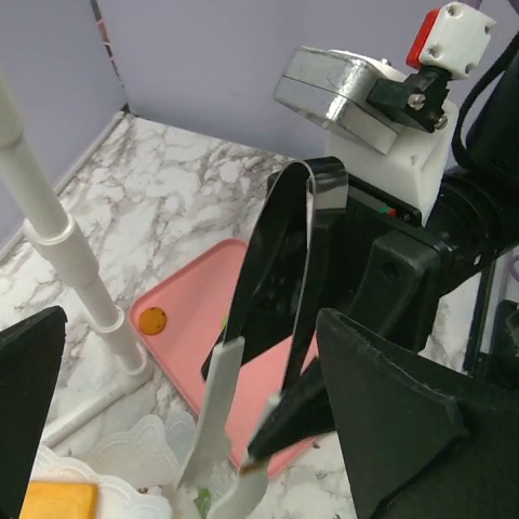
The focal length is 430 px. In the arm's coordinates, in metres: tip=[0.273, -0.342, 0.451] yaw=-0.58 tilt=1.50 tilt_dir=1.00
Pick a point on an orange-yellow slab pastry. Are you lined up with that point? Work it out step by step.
Orange-yellow slab pastry: pixel (48, 500)
Where the gripper would land, going straight down: (216, 411)
Error right in the picture ~ -0.117 m
Error up in the picture ~ -0.037 m
Picture right, in the arm's axes = (cos(yaw), sin(yaw)) = (cos(-0.58), sin(-0.58)) = (0.836, -0.548)
Picture up, in the arm's axes = (-sin(yaw), cos(yaw)) = (0.548, 0.836)
Move = error right * picture right + error up * picture up = -0.117 * (0.836, -0.548) + (-0.037) * (0.548, 0.836) = (-0.118, 0.033) m
Target = tip + move = (0.273, -0.342) + (-0.118, 0.033) = (0.155, -0.309) m
Length of the move = sqrt((-0.118)**2 + 0.033**2) = 0.123 m
Lined up (within 0.02 m)? 0.123 >= 0.02, so no
